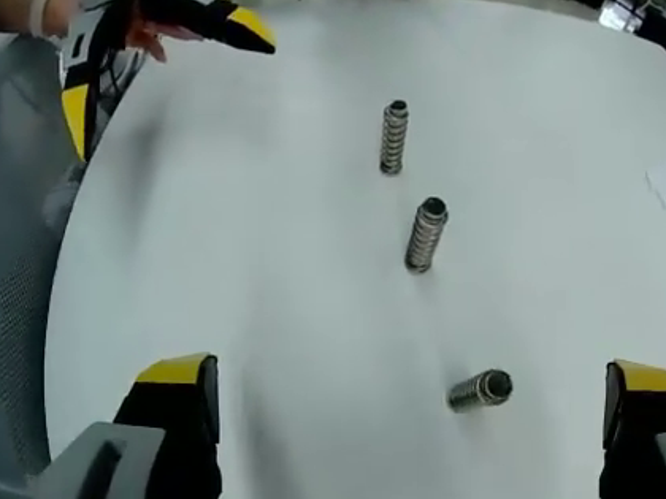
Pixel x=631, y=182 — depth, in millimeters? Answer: 223 mm
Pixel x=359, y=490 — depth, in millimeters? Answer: 141 mm
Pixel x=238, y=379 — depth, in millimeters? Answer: 176 mm
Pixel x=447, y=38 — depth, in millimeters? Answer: 353 mm
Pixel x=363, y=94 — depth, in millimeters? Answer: 291 mm
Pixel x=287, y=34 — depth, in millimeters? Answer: 370 mm
